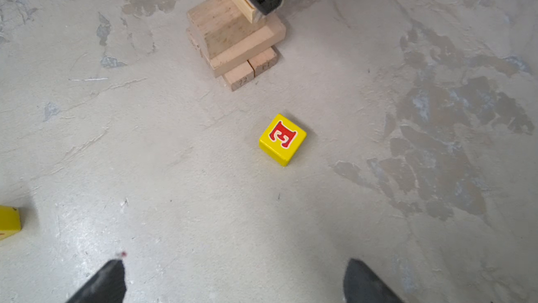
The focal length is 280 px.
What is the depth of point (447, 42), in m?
0.27
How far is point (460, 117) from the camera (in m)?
0.24
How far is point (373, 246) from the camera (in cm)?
21.2
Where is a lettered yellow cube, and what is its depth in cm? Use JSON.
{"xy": [281, 139], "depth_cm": 22.3}
